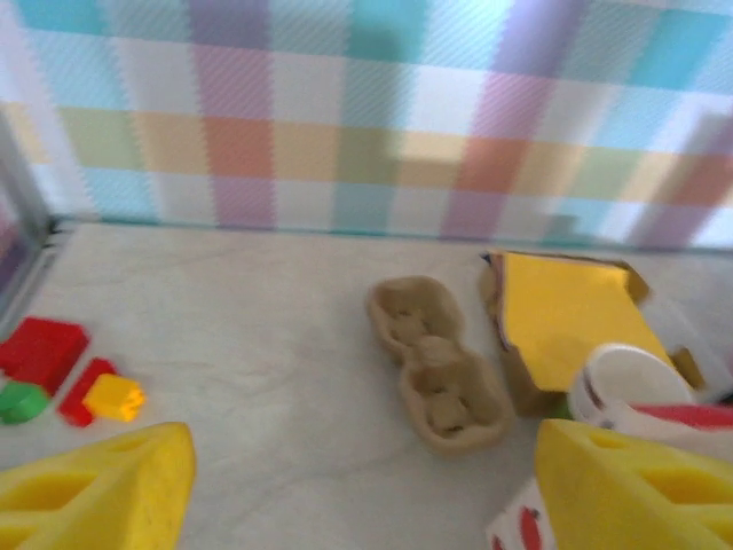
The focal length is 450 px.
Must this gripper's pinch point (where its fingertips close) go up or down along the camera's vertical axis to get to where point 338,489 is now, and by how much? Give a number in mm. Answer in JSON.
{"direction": "down", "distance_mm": 173}

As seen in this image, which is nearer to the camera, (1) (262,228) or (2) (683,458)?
(2) (683,458)

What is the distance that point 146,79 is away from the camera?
0.529m

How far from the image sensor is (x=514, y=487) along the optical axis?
45.7 centimetres

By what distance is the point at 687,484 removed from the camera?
0.070 metres

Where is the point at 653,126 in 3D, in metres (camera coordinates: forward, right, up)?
(0.608, 0.401, 0.205)

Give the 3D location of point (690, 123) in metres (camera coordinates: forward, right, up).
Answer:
(0.606, 0.450, 0.209)

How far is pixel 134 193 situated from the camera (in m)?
0.642

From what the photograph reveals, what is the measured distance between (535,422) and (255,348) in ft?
1.097

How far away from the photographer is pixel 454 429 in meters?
0.473

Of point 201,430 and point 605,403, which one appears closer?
point 605,403

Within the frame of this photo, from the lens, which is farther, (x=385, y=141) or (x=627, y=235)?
(x=627, y=235)

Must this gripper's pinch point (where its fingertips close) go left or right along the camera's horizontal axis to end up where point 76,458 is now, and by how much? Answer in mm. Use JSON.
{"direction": "left", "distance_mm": 48}

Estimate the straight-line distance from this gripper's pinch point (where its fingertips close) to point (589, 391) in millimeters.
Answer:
360

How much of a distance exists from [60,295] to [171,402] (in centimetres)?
22.0

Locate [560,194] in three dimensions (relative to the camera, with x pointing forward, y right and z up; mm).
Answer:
(682, 306, 125)

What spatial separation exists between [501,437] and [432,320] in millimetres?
163

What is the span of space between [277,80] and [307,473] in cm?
44.3

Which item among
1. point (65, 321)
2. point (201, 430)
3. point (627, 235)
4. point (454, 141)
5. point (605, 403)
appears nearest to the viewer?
point (605, 403)

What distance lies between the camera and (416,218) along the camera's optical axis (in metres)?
0.701

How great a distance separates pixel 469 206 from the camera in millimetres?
691

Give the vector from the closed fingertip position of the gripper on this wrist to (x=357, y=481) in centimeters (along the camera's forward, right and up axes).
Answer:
(35.1, -0.3, -16.8)

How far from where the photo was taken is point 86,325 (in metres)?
0.528

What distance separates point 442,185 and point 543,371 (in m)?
0.298

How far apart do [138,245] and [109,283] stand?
7.5 centimetres

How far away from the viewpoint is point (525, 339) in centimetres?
54.8

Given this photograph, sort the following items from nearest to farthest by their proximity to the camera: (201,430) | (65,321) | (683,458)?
(683,458), (201,430), (65,321)
